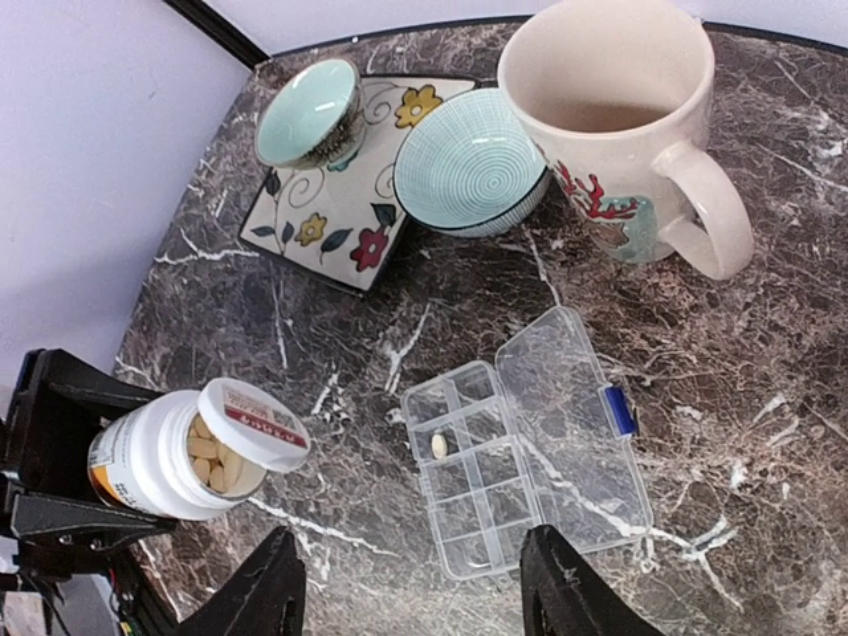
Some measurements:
If motion from the patterned mug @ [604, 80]'s position to the lid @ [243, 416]'s position continued one more equal step, would it end up to the left or right of the lid?
A) right
B) left
Answer: B)
Wiping the photo from its right edge toward its left edge, which gets reached sooner, the lid or the patterned mug?
A) the lid
B) the patterned mug
Answer: B)
If the gripper traveled in a straight line from the camera to each object, which trip would be shorter, the lid or the patterned mug?
A) the lid
B) the patterned mug
Answer: A)
Which of the patterned mug or the lid would a wiper moving downward from the image's top border reach sooner?
A) the patterned mug
B) the lid
Answer: A)
If the camera moved only as far as the patterned mug is away, would it still fall short of the lid?
A) yes
B) no
Answer: B)
